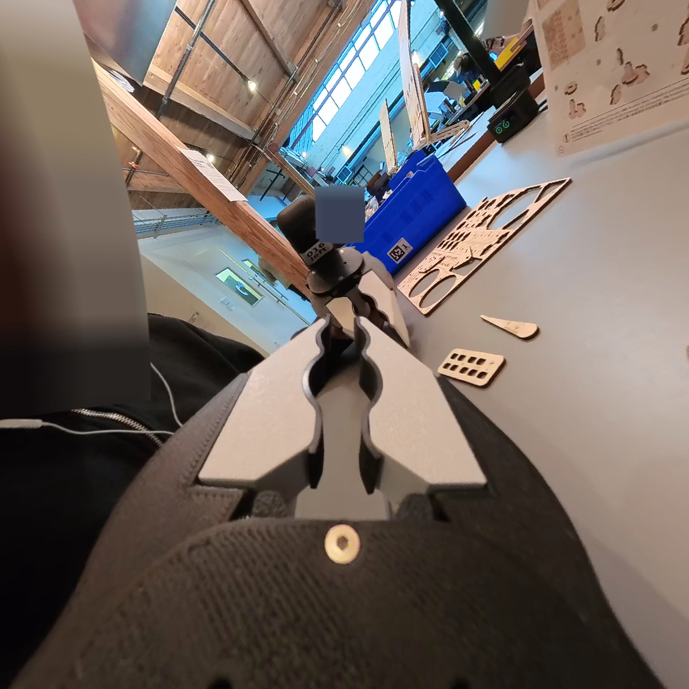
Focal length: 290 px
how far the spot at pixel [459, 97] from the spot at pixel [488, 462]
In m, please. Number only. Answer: 5.298
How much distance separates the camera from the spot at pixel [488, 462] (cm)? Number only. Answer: 6.8
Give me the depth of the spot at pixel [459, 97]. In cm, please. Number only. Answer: 388.6
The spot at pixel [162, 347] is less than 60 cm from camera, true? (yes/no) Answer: yes
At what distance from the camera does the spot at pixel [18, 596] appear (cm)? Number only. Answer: 17.5
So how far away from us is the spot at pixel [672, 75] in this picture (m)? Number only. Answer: 0.197
